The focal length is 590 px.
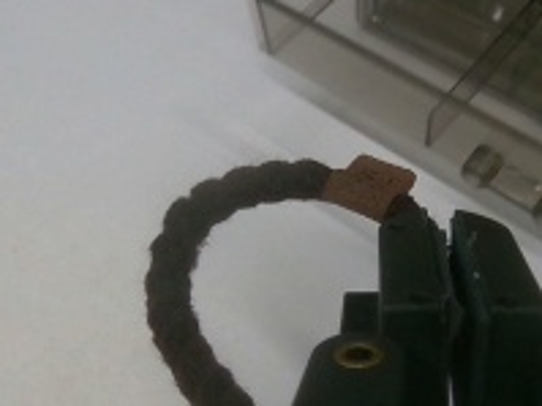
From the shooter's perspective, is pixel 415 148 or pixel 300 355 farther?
pixel 415 148

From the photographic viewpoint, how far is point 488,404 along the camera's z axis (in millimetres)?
72

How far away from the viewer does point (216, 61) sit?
0.285 meters

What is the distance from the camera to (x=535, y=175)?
0.542ft

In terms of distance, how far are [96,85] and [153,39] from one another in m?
0.036

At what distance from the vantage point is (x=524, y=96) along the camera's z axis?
0.236 m

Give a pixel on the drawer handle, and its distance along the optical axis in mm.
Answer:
(518, 186), 171 mm

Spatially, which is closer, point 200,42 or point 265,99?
point 265,99

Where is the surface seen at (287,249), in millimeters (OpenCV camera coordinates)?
(7, 17, 224)

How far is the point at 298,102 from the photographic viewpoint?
0.869 ft

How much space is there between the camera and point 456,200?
8.88 inches

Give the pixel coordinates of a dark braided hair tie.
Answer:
(175,301)

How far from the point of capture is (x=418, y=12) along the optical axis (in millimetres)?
252

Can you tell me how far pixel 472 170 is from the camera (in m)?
0.174

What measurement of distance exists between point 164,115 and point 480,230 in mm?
195

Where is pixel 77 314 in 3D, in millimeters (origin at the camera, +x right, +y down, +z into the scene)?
(-66, 39, 221)

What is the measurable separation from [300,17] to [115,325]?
0.403 feet

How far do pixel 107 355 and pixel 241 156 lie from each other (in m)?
0.092

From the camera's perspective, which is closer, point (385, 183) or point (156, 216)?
point (385, 183)
